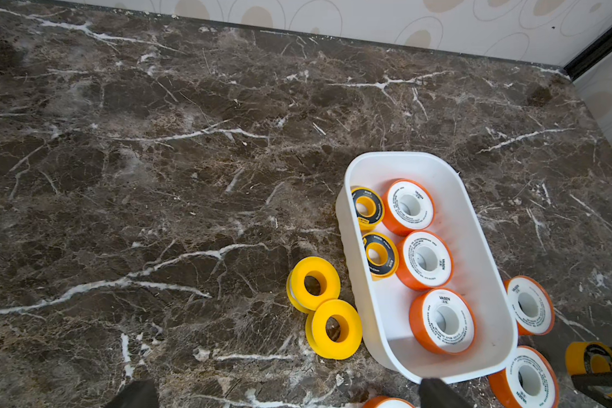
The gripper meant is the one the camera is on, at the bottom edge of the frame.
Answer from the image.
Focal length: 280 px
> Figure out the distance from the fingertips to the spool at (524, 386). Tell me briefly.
The fingertips are 15.6 inches from the spool at (524, 386).
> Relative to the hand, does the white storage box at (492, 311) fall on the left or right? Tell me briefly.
Easy: right.
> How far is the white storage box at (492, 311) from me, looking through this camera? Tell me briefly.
Around 12.5 inches.
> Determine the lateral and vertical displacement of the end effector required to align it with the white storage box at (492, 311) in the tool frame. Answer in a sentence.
Move the gripper 9.3 inches to the right and 5.0 inches down.
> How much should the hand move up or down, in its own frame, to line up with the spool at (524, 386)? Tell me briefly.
Shift 8.5 inches down.
